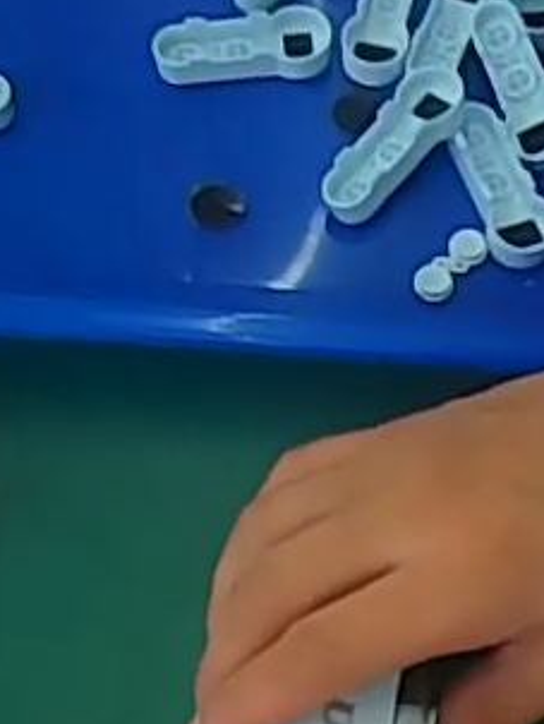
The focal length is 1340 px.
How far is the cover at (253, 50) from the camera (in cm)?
38.3
